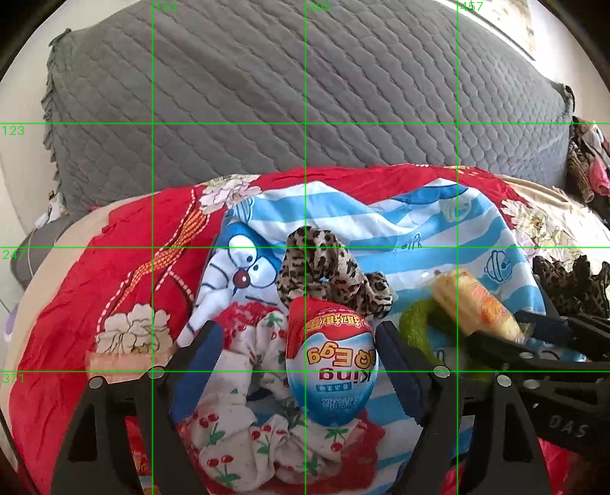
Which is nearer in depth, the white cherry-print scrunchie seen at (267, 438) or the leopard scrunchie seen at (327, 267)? The white cherry-print scrunchie, I think.
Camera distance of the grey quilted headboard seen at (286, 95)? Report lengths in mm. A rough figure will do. Roughly 382 mm.
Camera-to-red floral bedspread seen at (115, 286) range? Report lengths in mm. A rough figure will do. I'd estimate 194 mm.
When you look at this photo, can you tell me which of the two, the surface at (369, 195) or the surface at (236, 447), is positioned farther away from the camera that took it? The surface at (369, 195) is further away.
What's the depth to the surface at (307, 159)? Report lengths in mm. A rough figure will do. That's 462 mm.
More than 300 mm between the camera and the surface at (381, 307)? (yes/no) No.
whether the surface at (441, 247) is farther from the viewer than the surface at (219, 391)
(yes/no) Yes.
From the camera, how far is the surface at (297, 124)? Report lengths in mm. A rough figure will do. About 419 mm from the camera.
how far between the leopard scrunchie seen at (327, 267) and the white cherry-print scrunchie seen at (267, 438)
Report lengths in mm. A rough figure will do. It comes to 97 mm.
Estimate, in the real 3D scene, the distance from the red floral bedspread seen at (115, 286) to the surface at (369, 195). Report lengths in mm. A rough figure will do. 345 mm
